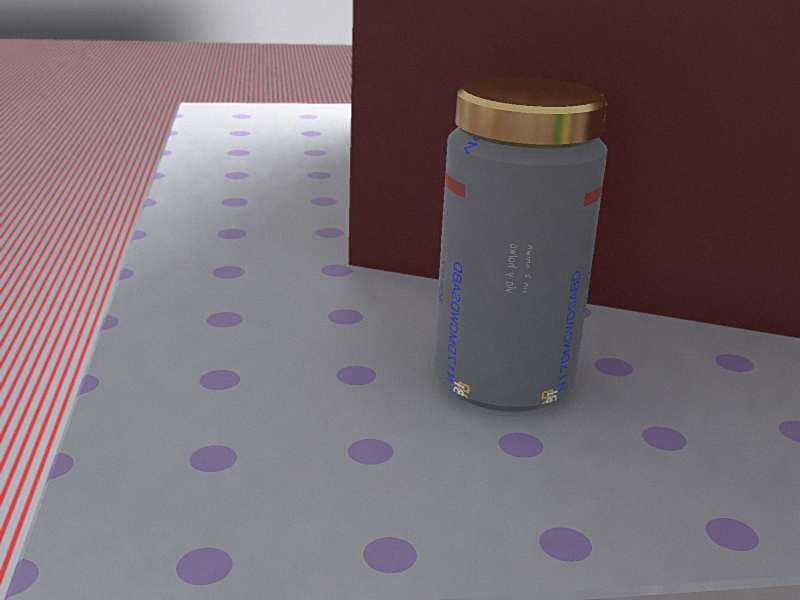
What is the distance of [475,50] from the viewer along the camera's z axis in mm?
445

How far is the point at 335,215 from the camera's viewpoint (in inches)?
23.11

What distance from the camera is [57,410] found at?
151.1 cm

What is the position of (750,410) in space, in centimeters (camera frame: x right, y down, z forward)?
(14.7, 4.6, 38.7)

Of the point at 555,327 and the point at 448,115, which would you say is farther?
the point at 448,115

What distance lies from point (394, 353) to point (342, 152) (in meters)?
0.334

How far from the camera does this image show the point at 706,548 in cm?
30.4

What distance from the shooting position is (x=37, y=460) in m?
1.383

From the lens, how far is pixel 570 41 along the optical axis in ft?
1.410

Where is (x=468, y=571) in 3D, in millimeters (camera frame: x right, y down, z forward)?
(22, 86, 290)

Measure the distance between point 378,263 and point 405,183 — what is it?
50 mm

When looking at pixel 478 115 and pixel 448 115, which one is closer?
pixel 478 115

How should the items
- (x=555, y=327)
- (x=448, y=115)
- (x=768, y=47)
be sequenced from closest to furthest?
(x=555, y=327)
(x=768, y=47)
(x=448, y=115)

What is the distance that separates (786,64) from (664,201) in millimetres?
81

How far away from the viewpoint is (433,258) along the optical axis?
496mm

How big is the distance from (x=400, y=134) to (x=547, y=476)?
0.688 ft

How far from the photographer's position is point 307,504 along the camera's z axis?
31.7 cm

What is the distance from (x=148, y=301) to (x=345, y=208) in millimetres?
177

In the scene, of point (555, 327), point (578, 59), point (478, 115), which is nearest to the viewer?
point (478, 115)

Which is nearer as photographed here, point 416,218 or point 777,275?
point 777,275

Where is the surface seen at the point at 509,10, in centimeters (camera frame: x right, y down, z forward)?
(5.2, -13.6, 43.3)

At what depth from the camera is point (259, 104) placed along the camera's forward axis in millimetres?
857

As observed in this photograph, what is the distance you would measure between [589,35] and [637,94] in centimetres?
3.5
